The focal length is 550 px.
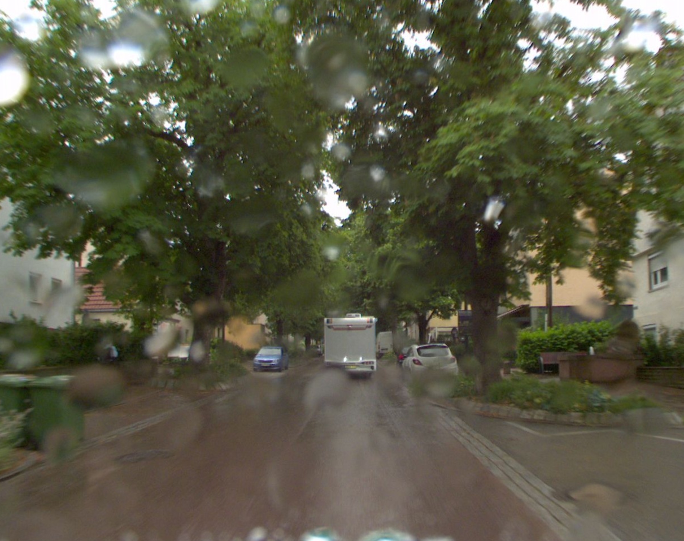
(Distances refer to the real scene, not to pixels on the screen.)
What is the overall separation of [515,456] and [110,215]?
41.0 ft

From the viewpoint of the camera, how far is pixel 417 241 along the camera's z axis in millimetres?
17672

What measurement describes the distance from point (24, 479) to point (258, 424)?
14.9ft

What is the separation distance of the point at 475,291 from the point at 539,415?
3695mm

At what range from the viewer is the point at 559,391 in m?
11.6

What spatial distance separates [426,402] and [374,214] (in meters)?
4.75

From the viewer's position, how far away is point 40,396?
810 centimetres

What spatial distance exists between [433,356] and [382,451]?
12012mm

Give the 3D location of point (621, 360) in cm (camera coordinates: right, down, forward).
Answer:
(875, 281, 1678)

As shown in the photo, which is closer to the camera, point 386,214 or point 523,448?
point 523,448

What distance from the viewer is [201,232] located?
17188 mm

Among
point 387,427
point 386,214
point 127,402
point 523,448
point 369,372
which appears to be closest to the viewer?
point 523,448

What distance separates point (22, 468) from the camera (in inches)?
266

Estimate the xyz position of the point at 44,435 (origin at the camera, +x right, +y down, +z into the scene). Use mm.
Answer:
(-4443, 2446, 8016)

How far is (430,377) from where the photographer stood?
61.4 feet

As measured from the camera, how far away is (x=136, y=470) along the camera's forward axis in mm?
6534

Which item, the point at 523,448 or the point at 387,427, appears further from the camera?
the point at 387,427

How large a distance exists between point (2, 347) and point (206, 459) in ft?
34.7

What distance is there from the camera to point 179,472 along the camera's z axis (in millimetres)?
6382

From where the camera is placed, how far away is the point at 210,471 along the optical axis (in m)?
6.47

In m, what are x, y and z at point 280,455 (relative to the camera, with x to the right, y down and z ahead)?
(-0.83, 2.50, 7.26)

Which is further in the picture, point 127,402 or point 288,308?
point 288,308

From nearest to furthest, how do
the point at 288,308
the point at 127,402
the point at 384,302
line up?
the point at 127,402 → the point at 384,302 → the point at 288,308
